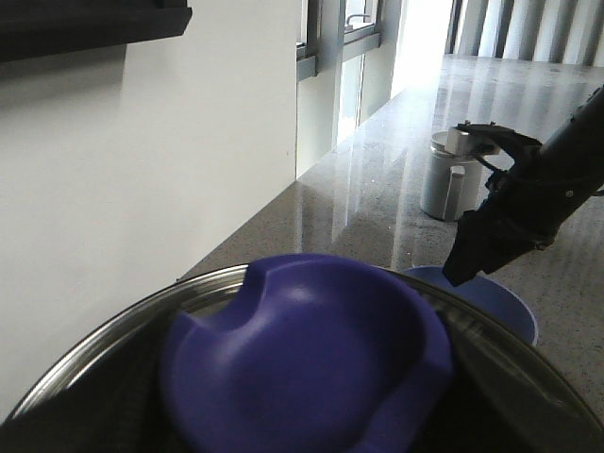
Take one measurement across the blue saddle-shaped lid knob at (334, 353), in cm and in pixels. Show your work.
Actual span ≈ 5.6 cm
Edge pixels: (162, 353), (450, 353)
Apparent span = 450 − 162 = 288 px
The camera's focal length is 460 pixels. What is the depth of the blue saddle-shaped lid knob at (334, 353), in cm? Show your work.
Depth = focal length × actual span ÷ apparent span = 460 × 5.6 ÷ 288 = 8.9 cm
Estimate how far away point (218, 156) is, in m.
0.611
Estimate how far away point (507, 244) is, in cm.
42.4
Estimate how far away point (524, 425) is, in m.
0.068
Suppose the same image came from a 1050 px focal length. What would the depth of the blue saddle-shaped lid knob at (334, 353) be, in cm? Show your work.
Depth = focal length × actual span ÷ apparent span = 1050 × 5.6 ÷ 288 = 20.4 cm
